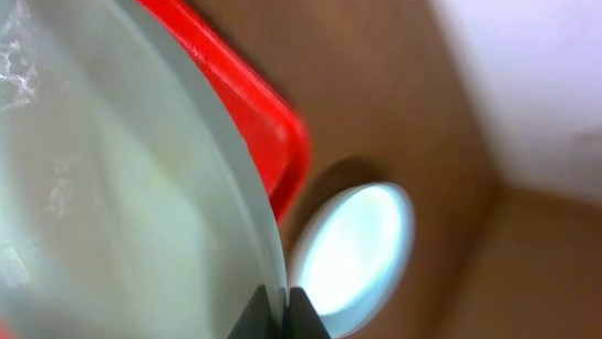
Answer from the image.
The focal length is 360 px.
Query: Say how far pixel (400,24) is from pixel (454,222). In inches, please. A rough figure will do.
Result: 14 in
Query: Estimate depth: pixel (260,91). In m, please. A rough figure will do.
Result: 0.30 m
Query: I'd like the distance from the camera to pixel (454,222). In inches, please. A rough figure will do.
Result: 24 in
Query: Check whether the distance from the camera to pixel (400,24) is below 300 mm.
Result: Nope
